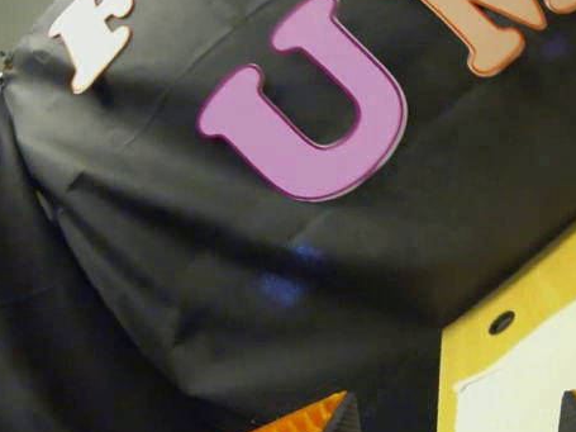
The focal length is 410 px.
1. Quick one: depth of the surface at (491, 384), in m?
0.445 meters
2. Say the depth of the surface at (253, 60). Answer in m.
0.684 meters
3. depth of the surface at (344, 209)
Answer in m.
0.696 meters
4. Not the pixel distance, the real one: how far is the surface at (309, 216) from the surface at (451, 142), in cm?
28.1 centimeters
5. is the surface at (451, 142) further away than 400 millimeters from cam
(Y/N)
Y
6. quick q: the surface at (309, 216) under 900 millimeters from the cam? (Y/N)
Y
